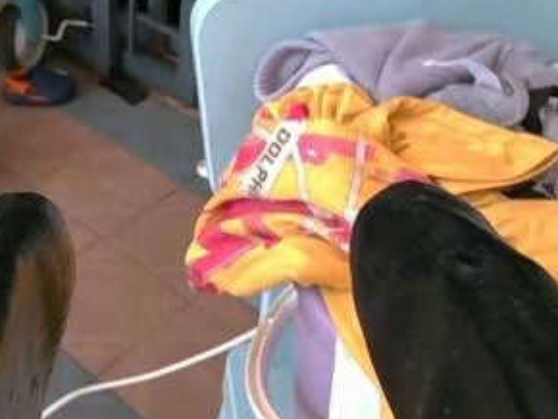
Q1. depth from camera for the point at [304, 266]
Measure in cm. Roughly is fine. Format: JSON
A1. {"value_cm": 35}

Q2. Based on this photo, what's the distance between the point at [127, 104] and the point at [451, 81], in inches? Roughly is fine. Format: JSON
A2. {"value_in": 43}

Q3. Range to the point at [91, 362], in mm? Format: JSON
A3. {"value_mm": 1037}

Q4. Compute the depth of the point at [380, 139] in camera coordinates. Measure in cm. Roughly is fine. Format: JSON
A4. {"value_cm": 36}

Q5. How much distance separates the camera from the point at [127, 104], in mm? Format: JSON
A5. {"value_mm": 1462}

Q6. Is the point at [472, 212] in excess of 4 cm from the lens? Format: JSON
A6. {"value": true}

